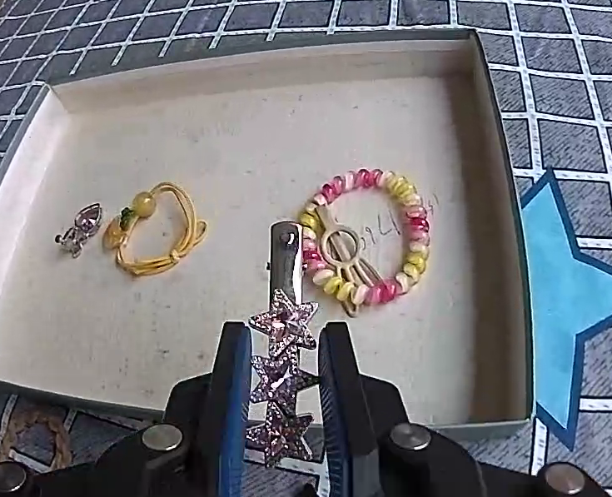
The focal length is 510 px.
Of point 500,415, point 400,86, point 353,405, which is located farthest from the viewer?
point 400,86

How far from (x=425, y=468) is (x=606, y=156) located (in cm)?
23.5

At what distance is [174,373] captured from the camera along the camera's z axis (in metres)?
0.23

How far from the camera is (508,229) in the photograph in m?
0.21

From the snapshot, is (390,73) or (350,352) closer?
(350,352)

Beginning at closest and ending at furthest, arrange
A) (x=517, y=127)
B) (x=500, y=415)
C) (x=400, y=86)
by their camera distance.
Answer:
(x=500, y=415) < (x=517, y=127) < (x=400, y=86)

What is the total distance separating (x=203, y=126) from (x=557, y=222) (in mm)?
209

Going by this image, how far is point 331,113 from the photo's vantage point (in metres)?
0.29

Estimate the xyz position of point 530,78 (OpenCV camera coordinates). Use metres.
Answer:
(0.137, -0.100, 0.277)

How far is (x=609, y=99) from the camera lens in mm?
259

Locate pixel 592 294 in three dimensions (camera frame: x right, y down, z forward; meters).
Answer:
(0.132, 0.023, 0.209)

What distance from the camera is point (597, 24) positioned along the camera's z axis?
29.2 centimetres

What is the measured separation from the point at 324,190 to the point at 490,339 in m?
0.11

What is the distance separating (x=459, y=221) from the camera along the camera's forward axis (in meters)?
0.24

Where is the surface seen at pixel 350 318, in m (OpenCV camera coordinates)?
(0.020, 0.031, 0.225)

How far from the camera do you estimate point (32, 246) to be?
28.6 centimetres

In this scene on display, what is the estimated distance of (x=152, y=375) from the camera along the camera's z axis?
9.05 inches

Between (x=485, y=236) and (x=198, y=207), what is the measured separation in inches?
5.85

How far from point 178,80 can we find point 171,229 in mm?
106

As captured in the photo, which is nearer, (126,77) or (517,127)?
(517,127)

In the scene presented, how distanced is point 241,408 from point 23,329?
0.718 feet

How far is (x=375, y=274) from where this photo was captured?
9.04 inches

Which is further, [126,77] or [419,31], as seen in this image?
[126,77]
